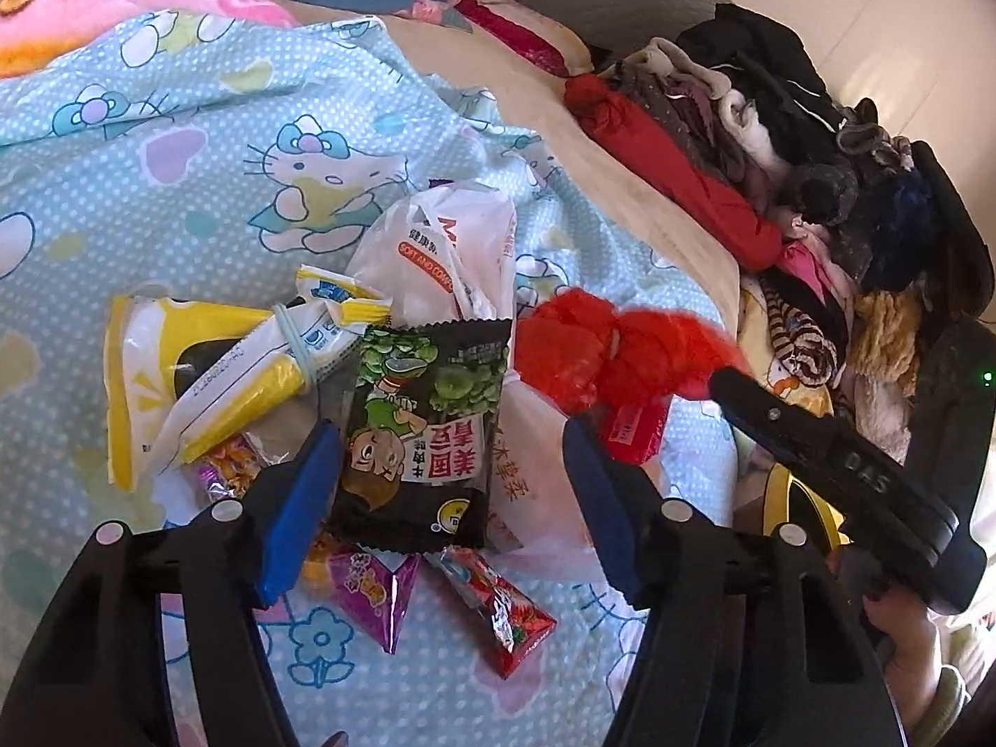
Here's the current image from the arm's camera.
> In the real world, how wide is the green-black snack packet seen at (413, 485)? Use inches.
~1.7 in
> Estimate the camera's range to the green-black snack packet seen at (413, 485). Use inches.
~4.6 in
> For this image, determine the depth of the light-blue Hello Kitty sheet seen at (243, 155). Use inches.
~8.2 in
